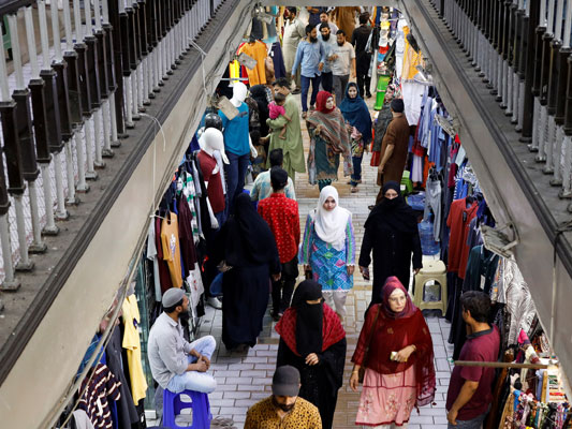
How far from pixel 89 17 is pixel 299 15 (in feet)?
42.6

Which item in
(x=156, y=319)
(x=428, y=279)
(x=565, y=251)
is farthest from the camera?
(x=428, y=279)

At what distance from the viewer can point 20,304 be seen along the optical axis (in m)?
2.78

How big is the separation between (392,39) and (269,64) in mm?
2164

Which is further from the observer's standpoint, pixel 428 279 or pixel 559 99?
pixel 428 279

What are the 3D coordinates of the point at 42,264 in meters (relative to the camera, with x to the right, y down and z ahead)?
(-0.84, 0.17, 3.05)

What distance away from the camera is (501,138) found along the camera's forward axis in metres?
4.29

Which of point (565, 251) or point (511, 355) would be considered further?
point (511, 355)

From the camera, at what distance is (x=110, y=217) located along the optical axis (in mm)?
3831

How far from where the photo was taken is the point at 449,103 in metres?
6.33

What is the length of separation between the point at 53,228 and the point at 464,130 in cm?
326

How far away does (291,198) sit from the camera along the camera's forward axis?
8.37 meters

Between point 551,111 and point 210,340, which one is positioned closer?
point 551,111

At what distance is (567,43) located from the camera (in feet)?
11.7

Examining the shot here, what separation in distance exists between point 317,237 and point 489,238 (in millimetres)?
3626

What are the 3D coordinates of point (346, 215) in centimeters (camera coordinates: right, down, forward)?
(54, 0, 782)

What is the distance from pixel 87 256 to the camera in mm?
3456

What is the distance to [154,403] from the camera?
6.96m

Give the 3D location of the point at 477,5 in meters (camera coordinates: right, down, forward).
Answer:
(1.22, -1.33, 5.57)

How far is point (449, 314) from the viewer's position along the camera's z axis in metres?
8.26

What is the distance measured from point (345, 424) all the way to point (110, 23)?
3.92 metres

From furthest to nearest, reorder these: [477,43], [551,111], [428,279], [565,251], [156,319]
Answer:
[428,279]
[156,319]
[477,43]
[551,111]
[565,251]

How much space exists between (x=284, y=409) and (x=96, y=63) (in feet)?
8.26
